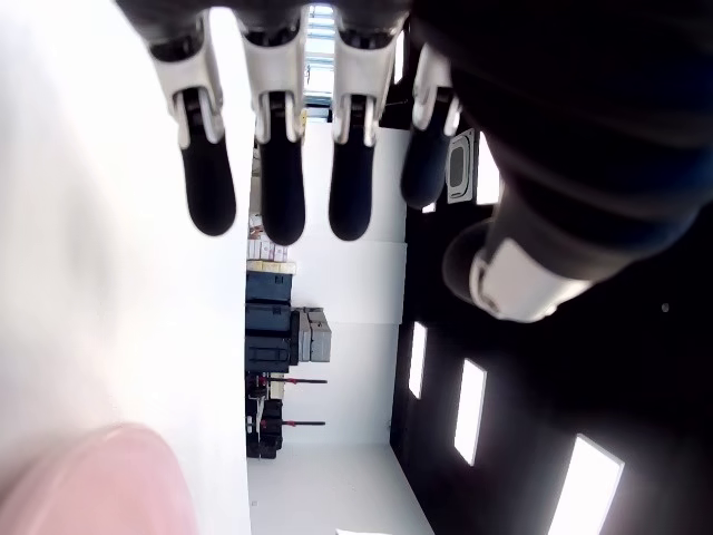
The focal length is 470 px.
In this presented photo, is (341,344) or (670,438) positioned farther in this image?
(341,344)

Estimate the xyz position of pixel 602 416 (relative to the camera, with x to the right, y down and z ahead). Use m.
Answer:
(1.437, 0.849, 2.279)

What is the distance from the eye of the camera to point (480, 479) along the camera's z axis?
318.7cm

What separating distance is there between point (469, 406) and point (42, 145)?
3.704m

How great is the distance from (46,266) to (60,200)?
0.019 meters

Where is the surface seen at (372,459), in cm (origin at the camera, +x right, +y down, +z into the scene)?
(19.4, 196.8, 453.8)

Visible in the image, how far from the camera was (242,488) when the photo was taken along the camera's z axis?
23.70 inches

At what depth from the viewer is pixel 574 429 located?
2447mm

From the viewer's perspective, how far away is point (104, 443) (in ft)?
0.285

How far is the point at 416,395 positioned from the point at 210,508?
424.9 cm

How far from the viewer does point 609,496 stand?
186.0 centimetres

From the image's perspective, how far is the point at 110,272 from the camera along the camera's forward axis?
14.7cm

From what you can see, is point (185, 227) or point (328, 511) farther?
point (328, 511)

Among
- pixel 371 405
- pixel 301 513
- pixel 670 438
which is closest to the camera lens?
pixel 670 438

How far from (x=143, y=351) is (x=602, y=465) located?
247.6 centimetres

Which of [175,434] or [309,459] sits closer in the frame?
[175,434]

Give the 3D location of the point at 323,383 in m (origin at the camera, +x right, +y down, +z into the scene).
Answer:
(-0.311, 1.174, 4.708)

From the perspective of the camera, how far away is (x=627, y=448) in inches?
80.35

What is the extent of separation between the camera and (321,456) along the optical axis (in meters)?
4.495

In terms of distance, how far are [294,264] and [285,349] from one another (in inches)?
36.09

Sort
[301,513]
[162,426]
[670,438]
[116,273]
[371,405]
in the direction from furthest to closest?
[371,405], [301,513], [670,438], [162,426], [116,273]

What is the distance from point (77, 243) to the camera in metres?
0.117

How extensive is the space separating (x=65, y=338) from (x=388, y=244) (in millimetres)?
4624
